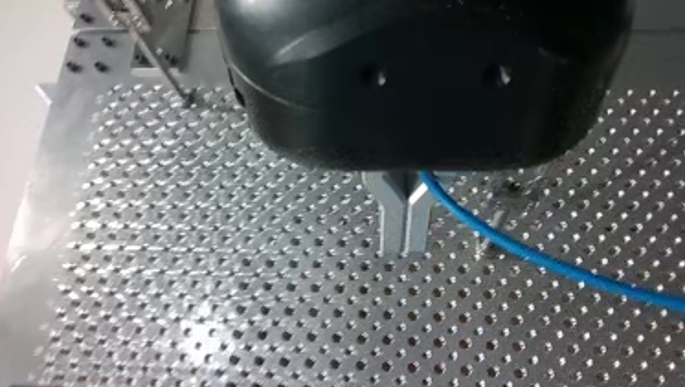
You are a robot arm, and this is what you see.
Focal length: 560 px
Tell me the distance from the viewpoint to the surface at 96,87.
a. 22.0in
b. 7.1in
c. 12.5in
a
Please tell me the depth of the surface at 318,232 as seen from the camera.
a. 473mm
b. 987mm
a
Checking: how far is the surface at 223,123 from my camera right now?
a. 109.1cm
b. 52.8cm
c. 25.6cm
b
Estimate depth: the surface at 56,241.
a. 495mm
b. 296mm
a
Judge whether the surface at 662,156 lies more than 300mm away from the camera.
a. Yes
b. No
a
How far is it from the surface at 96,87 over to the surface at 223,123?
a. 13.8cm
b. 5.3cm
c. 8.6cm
a
